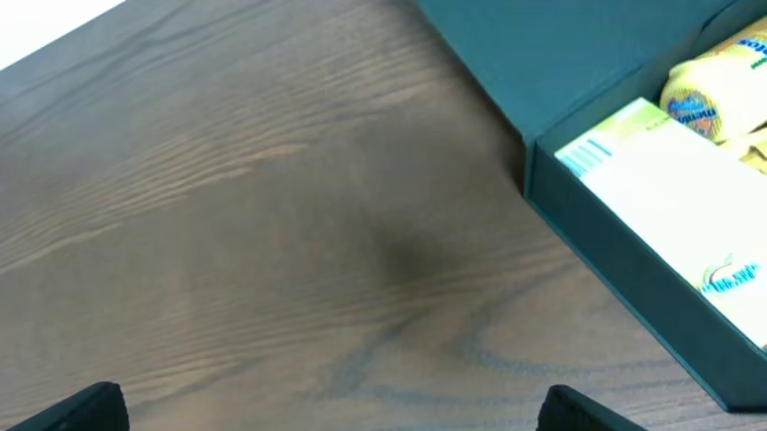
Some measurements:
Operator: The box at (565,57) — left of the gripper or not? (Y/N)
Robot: N
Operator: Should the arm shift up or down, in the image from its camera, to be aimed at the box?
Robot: up
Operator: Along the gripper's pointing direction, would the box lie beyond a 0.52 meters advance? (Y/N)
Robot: N
